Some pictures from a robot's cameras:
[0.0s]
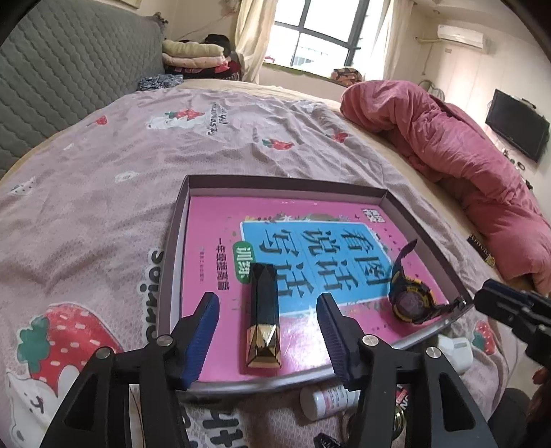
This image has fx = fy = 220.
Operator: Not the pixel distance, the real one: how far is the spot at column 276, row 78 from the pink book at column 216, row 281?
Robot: They're about 287.4cm apart.
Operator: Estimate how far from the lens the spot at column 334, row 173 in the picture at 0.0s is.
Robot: It's about 41.7cm away.
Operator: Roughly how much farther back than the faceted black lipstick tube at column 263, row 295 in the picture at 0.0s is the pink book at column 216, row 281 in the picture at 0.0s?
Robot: Looks like 2.4cm.
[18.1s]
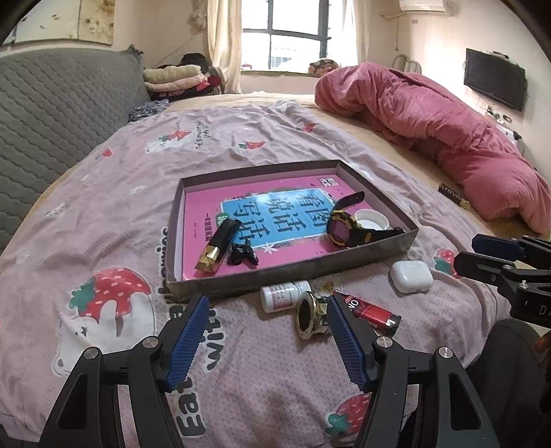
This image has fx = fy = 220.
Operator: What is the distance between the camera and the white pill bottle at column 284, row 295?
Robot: Roughly 19.8cm from the viewpoint.
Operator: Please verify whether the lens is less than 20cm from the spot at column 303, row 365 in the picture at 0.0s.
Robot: yes
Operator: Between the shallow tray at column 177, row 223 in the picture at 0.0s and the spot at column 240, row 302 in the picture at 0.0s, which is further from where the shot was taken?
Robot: I'd go with the shallow tray at column 177, row 223 in the picture at 0.0s.
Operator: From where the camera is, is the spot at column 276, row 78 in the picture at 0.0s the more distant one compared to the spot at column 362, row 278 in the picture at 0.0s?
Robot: yes
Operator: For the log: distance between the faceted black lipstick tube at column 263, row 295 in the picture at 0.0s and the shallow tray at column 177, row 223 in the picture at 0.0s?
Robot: Around 10.4cm, point to point.
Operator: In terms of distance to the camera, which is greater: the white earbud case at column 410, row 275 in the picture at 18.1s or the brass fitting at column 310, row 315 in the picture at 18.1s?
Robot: The white earbud case.
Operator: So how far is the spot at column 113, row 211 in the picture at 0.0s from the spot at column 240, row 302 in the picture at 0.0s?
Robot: Approximately 17.8cm.
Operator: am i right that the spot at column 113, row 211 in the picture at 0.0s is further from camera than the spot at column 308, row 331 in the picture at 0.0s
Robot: yes
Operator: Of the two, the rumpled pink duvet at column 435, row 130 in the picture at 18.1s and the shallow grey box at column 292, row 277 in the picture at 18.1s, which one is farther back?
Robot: My answer is the rumpled pink duvet.
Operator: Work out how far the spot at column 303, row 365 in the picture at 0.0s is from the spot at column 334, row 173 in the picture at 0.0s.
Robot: Looks like 36.0cm.
